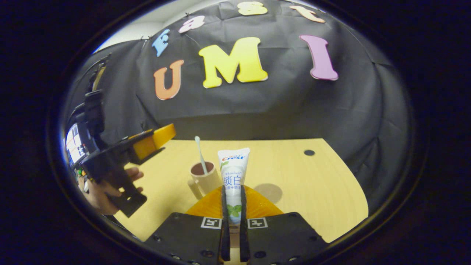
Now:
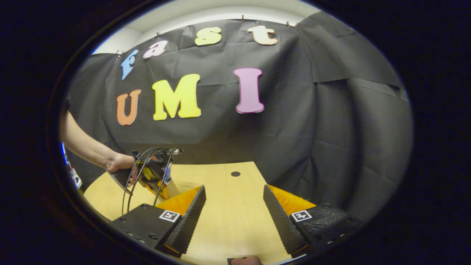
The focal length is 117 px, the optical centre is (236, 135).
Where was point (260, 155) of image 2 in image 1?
[332, 131]
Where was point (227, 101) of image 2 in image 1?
[298, 64]
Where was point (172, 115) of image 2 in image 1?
[229, 80]
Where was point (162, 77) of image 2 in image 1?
[210, 43]
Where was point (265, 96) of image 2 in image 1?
[336, 66]
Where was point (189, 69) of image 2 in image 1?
[242, 34]
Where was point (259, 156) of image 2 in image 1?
[331, 132]
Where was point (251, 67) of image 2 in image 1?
[315, 36]
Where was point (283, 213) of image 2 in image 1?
on the gripper
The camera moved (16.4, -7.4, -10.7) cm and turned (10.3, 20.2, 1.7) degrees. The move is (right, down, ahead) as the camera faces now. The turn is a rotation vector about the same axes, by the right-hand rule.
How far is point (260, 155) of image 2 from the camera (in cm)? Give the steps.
Match in image 1: (332, 131)
Lens distortion: too large to triangulate
Depth by eye ~ 72.7 cm
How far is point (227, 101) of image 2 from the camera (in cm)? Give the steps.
Match in image 1: (298, 64)
Lens distortion: too large to triangulate
Depth by eye ~ 64.2 cm
